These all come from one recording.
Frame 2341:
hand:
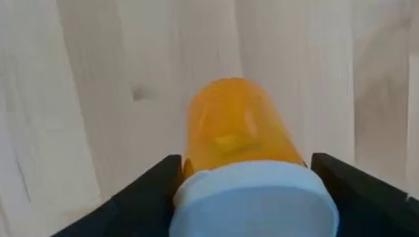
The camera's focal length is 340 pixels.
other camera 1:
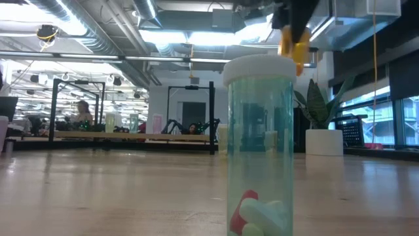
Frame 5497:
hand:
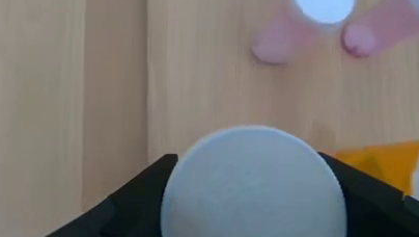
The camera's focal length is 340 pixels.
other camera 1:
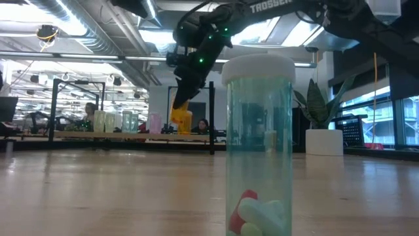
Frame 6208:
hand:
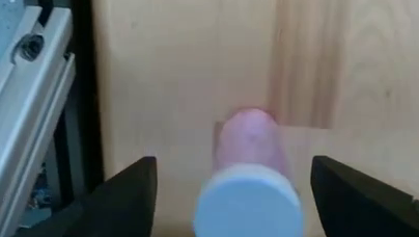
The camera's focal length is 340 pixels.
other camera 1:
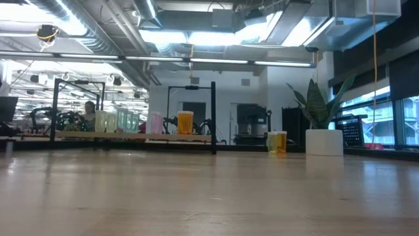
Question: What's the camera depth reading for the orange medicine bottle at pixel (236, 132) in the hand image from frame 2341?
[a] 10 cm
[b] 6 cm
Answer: [a] 10 cm

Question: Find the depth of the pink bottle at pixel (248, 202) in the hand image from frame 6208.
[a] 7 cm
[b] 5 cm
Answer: [a] 7 cm

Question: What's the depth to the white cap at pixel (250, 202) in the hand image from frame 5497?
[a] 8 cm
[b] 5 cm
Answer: [a] 8 cm

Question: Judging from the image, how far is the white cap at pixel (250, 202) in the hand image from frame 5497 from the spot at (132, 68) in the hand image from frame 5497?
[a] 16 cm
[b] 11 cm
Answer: [a] 16 cm

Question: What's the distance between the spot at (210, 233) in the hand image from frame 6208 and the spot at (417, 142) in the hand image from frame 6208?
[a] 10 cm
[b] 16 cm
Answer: [a] 10 cm

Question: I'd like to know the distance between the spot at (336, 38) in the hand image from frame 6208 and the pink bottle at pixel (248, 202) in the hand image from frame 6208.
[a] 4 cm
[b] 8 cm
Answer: [b] 8 cm

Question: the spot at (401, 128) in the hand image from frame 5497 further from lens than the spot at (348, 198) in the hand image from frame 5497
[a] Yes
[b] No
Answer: [a] Yes

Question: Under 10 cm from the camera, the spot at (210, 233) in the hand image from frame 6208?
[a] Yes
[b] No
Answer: [a] Yes

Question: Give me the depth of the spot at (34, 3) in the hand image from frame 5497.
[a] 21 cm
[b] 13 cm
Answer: [a] 21 cm

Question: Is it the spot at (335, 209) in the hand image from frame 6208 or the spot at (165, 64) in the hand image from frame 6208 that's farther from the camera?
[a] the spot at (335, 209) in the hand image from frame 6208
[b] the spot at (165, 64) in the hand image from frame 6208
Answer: [b] the spot at (165, 64) in the hand image from frame 6208

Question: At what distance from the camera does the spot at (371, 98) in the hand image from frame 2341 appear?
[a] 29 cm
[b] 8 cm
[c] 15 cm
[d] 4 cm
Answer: [a] 29 cm

